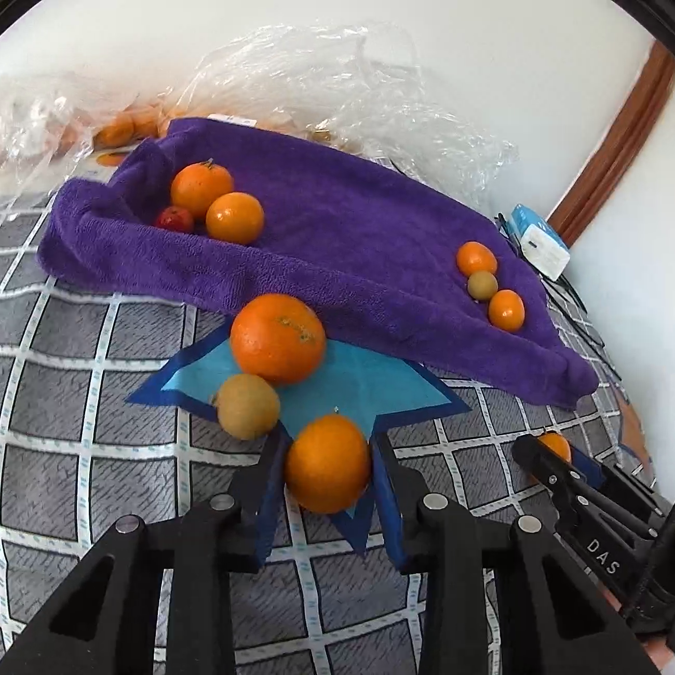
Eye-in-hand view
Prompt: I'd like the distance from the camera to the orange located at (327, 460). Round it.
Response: 0.10 metres.

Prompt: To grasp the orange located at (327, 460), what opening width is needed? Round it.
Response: 0.03 metres.

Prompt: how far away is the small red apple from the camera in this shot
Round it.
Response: 0.15 metres.

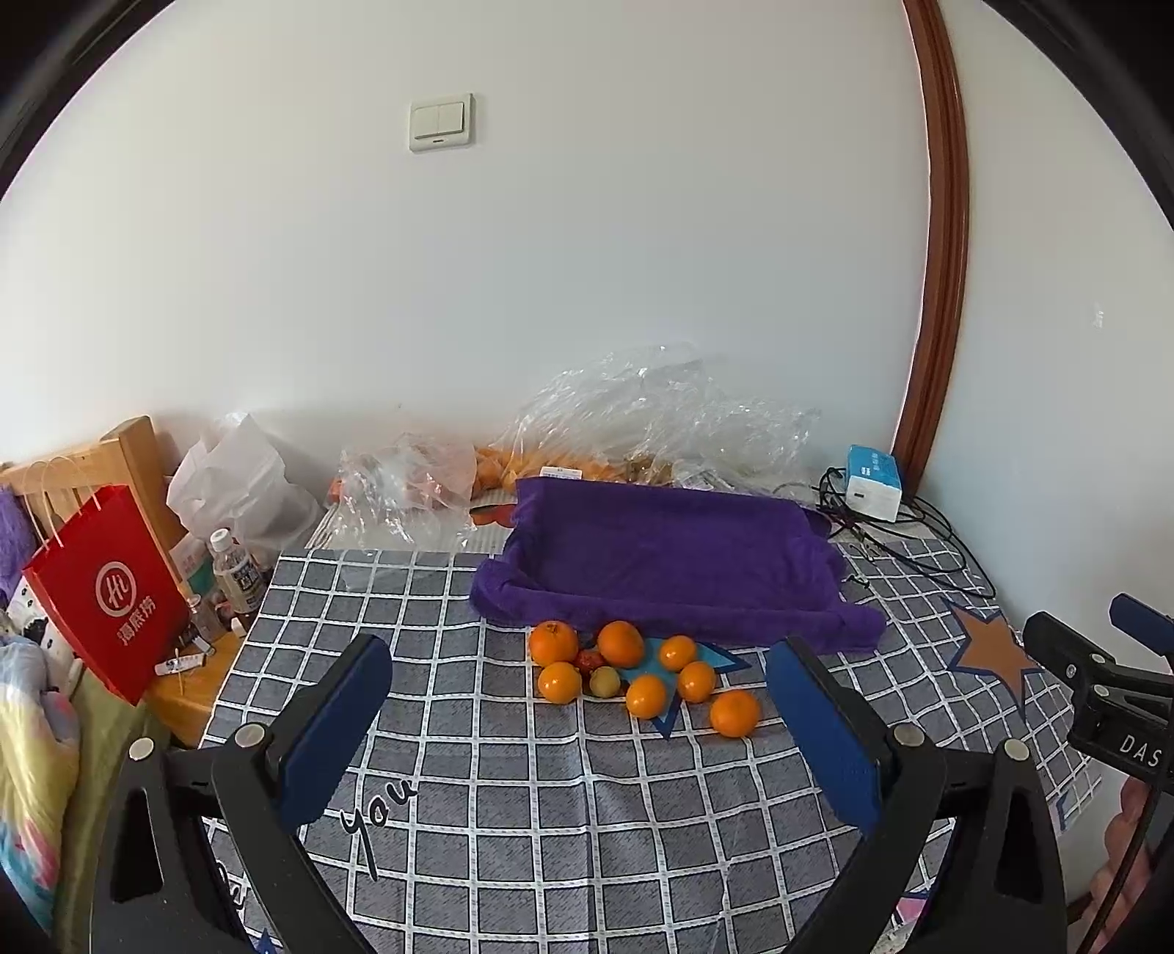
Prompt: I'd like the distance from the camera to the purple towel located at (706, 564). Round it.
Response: 0.48 metres.

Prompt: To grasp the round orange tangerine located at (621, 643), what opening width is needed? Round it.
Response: 0.04 metres.

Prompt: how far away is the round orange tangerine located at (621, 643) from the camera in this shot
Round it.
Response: 0.36 metres.

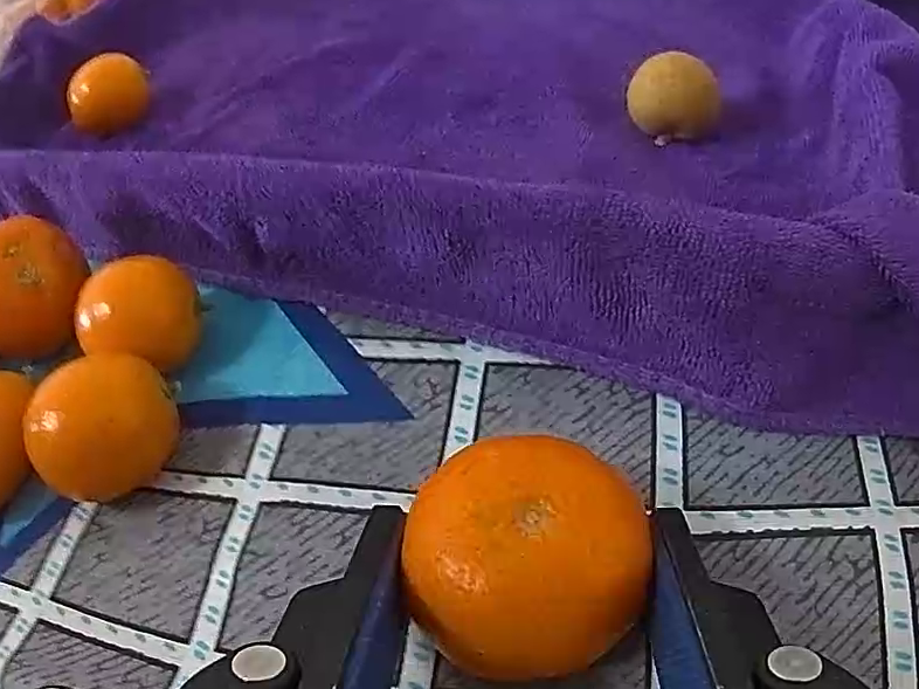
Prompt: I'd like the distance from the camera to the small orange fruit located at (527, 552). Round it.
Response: 0.10 metres.

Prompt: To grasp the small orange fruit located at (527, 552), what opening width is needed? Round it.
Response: 0.04 metres.

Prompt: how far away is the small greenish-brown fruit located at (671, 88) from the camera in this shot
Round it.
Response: 0.19 metres.

